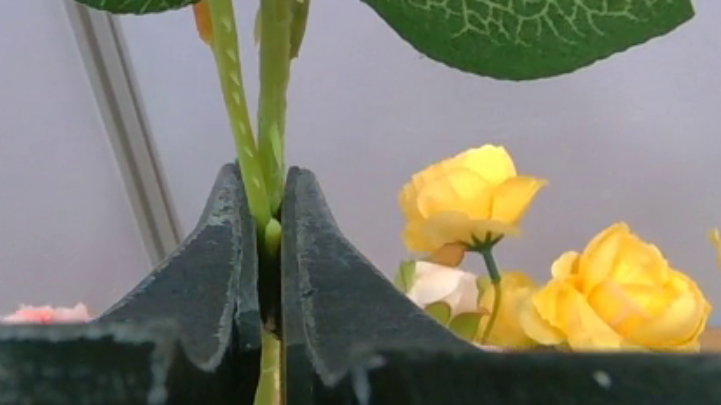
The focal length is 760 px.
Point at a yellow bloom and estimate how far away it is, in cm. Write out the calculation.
Pixel: (613, 304)
Edge pixels: (546, 285), (697, 287)
Span in pixels = √((697 - 546)² + (287 - 285)²) = 151 px
Real span ≈ 5.3 cm
Distance from the camera = focal length × real span / span in pixels = 760 × 5.3 / 151 = 26.7 cm
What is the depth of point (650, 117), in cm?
61.9
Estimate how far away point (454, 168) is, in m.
0.295
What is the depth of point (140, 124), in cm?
70.8
